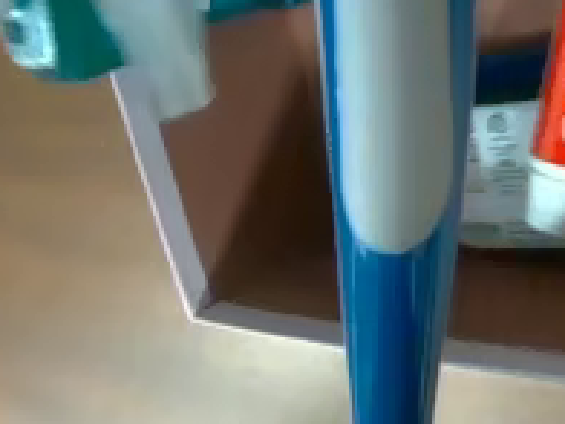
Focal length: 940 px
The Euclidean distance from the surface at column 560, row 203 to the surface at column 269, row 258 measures 14.0 centimetres.
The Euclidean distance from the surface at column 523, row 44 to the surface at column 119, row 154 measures 26.5 centimetres.
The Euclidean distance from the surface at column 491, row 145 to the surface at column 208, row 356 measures 27.1 centimetres.
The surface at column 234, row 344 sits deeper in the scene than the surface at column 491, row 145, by 20.6 centimetres.
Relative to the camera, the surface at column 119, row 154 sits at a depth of 51.7 centimetres.
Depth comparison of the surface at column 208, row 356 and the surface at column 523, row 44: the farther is the surface at column 208, row 356.
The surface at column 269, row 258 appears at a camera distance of 38.6 centimetres.
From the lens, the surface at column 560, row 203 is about 28.1 centimetres away.
